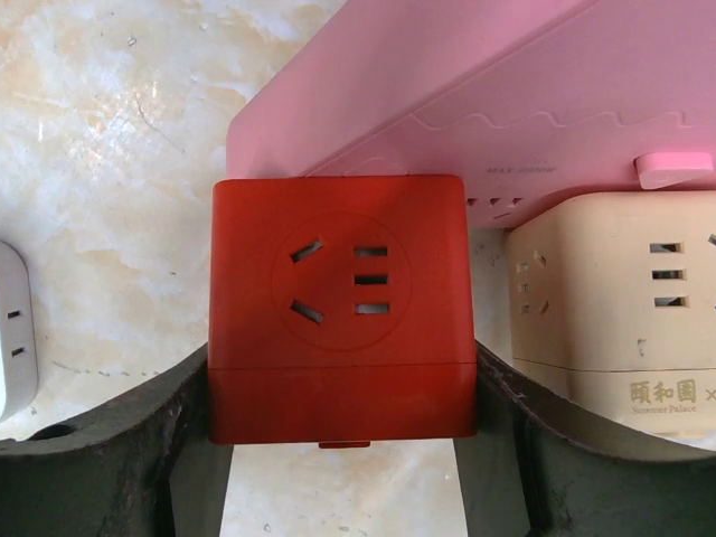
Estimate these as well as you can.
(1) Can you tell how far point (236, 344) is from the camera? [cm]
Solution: 10.5
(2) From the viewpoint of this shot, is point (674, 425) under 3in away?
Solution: No.
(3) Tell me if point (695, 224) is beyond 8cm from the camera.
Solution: Yes.
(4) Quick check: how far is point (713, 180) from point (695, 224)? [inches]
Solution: 0.5
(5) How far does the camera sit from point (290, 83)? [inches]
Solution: 4.5
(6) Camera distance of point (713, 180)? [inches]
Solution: 4.6
